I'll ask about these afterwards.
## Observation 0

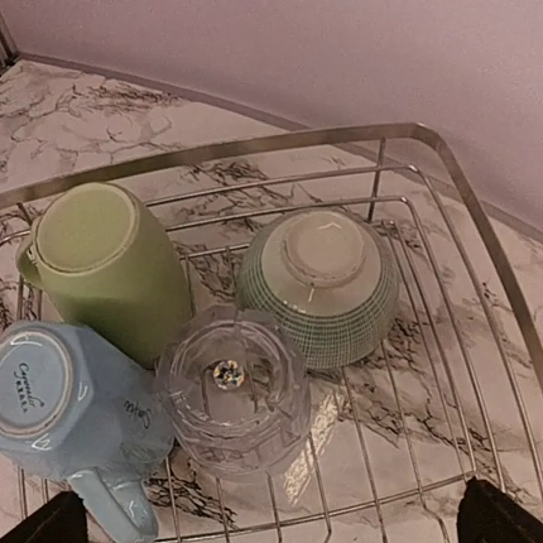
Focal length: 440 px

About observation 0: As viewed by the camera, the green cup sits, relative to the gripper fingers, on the left.
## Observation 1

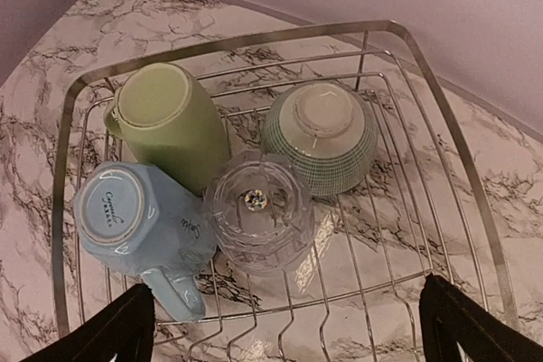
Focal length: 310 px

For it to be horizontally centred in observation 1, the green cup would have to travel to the right.
